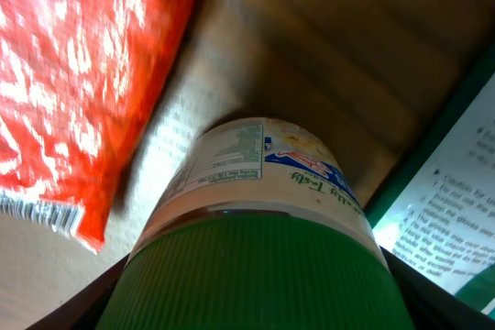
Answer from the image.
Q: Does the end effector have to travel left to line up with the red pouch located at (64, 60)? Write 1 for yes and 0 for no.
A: 1
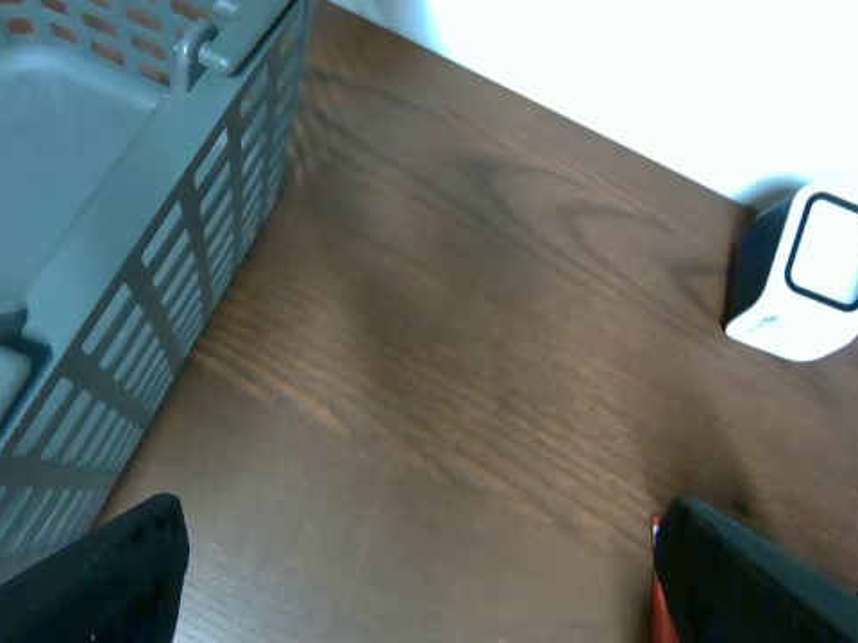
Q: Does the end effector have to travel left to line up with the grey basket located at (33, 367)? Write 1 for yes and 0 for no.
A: 1
